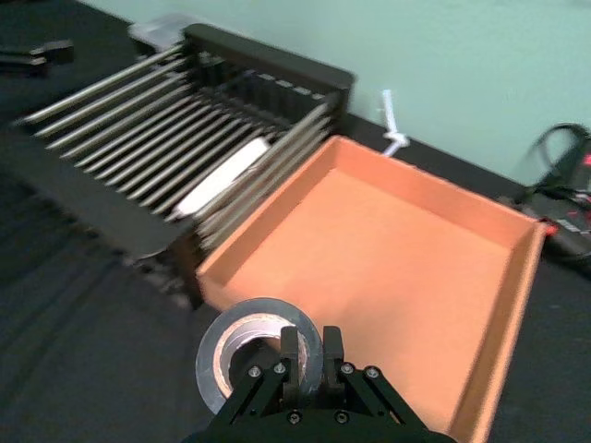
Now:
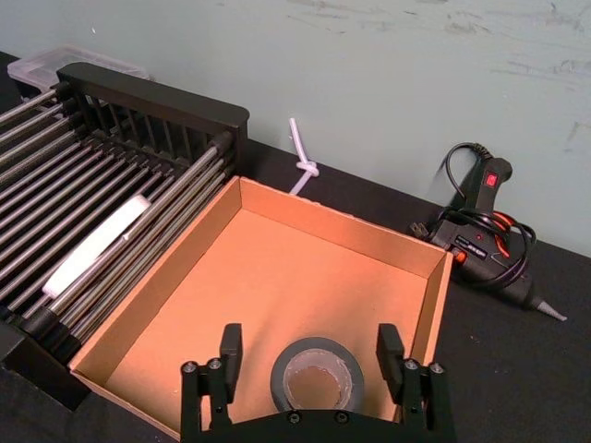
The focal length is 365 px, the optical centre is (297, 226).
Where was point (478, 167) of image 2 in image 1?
[576, 147]
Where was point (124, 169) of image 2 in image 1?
[229, 122]
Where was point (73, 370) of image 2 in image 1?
[203, 273]
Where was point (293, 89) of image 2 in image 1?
[393, 60]
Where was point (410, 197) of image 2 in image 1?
[496, 175]
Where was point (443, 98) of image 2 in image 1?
[551, 74]
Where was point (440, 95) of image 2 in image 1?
[548, 71]
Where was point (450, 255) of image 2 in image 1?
[542, 226]
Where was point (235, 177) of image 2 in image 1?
[335, 136]
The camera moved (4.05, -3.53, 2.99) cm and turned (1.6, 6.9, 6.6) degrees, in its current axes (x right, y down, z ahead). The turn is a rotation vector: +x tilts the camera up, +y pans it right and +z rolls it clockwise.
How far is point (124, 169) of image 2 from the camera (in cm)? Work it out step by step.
In image 1: (229, 122)
Lens distortion: small
Corrected for the turn = (229, 122) rotated by (-1.6, -6.9, -6.6) degrees = (172, 141)
Parallax in x = 172 − 124 = 48 px
Pixels from centre = 172 − 297 = -125 px
Depth = (focal length × move right − pixels from centre × move ahead) / parallax = (365 × 4.05 − (-125) × 2.99) / 48 = (1478.25 − (-373.75)) / 48 = 1852 / 48 = 38.6 cm
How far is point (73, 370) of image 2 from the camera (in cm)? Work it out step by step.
In image 1: (203, 273)
Lens distortion: small
Corrected for the turn = (203, 273) rotated by (-1.6, -6.9, -6.6) degrees = (161, 299)
Parallax in x = 161 − 73 = 88 px
Pixels from centre = 161 − 297 = -136 px
Depth = (focal length × move right − pixels from centre × move ahead) / parallax = (365 × 4.05 − (-136) × 2.99) / 88 = (1478.25 − (-406.64)) / 88 = 1884.89 / 88 = 21.4 cm
